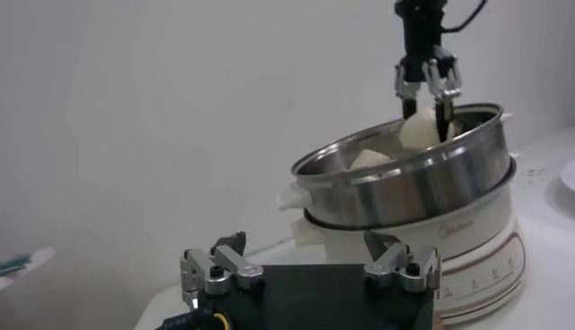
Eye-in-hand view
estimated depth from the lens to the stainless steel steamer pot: 0.302m
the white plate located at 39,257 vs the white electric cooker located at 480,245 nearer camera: the white electric cooker
